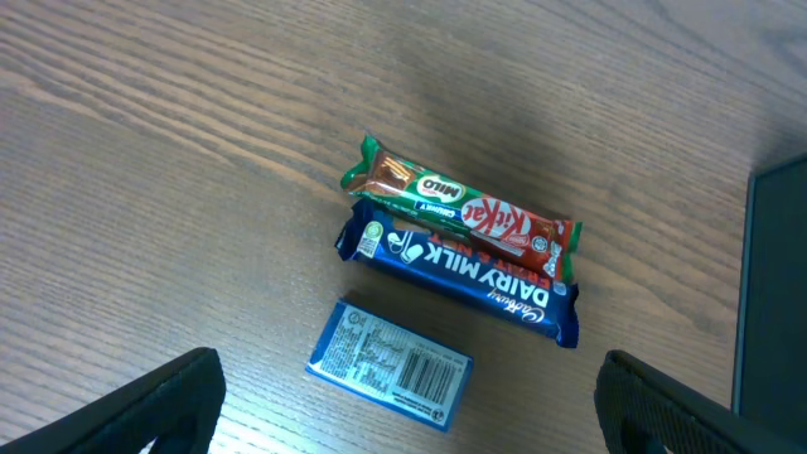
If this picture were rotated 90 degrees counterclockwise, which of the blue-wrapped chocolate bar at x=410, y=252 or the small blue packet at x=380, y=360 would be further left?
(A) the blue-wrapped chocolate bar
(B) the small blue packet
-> (A) the blue-wrapped chocolate bar
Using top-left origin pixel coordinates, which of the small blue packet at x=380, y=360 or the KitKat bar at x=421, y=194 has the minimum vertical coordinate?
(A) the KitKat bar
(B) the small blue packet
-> (A) the KitKat bar
